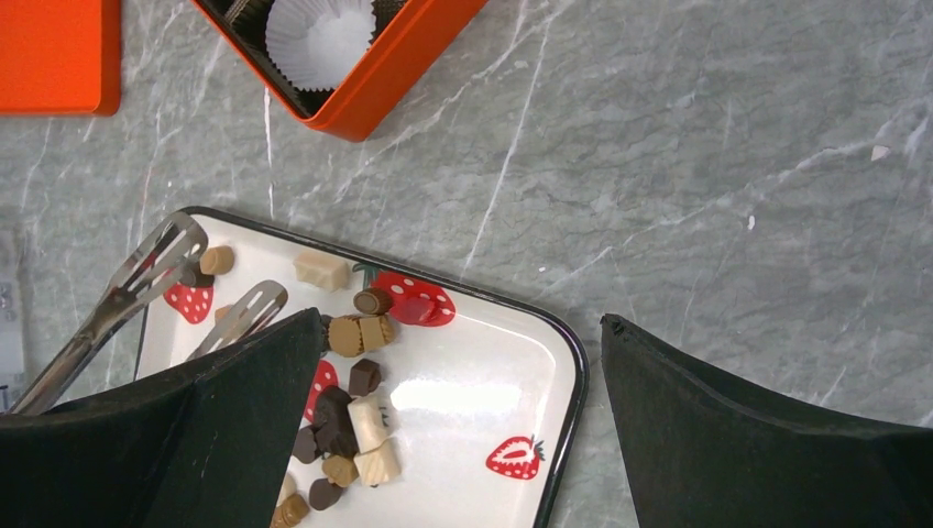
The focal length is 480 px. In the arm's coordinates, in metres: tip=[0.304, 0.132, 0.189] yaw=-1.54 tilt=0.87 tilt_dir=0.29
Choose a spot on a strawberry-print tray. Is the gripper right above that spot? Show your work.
Strawberry-print tray: at (481, 393)
Where the gripper would land: (545, 280)
Error right in the image ≈ -0.043 m
Error up in the image ≈ -0.080 m
Image right, in the arm's axes = (cos(yaw), sin(yaw)) = (cos(-1.54), sin(-1.54)) = (0.031, -1.000)
Image up, in the arm's axes = (-sin(yaw), cos(yaw)) = (1.000, 0.031)
Move = error right × image right + error up × image up = -0.043 × (0.031, -1.000) + (-0.080) × (1.000, 0.031) = (-0.081, 0.041) m
Goal = tip + move = (0.304, 0.132) + (-0.081, 0.041) = (0.223, 0.173) m
Length of the move = √((-0.081)² + 0.041²) = 0.091 m
Lined up (within 0.02 m)? 0.091 ≥ 0.02, so no
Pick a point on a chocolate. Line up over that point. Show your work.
Chocolate: at (364, 373)
Where the gripper would land: (545, 280)
Error right in the image ≈ -0.123 m
Error up in the image ≈ -0.067 m
Image right, in the arm's axes = (cos(yaw), sin(yaw)) = (cos(-1.54), sin(-1.54)) = (0.031, -1.000)
Image up, in the arm's axes = (-sin(yaw), cos(yaw)) = (1.000, 0.031)
Move = error right × image right + error up × image up = -0.123 × (0.031, -1.000) + (-0.067) × (1.000, 0.031) = (-0.071, 0.121) m
Goal = tip + move = (0.304, 0.132) + (-0.071, 0.121) = (0.233, 0.253) m
Length of the move = √((-0.071)² + 0.121²) = 0.140 m
Lined up to begin with (within 0.02 m)? 0.140 ≥ 0.02, so no
